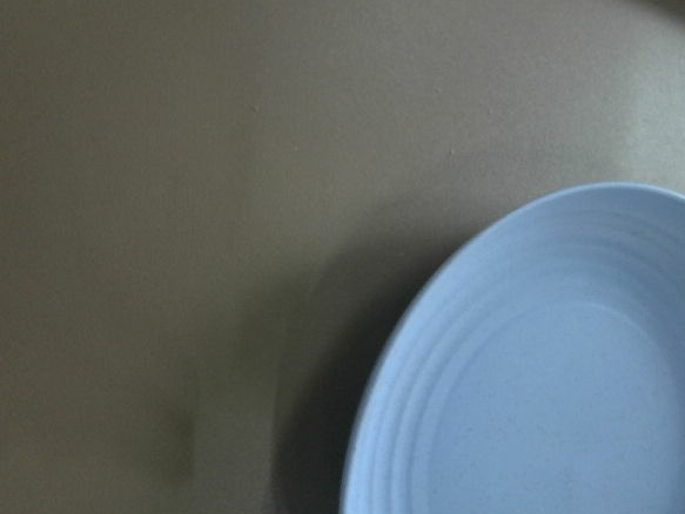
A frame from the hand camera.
Operator: how far away is the spot at pixel (196,62) from the camera in this shot
Robot: 17.6cm
Operator: Distance, the spot at pixel (254,63) to the spot at pixel (367,330)?
Robot: 10.0cm
Operator: From where this photo was taken, how far away is the spot at pixel (253,14)?
Robot: 18.2cm
Operator: Could you estimate how far the spot at pixel (367,330) is from the camera?
Robot: 19.8cm
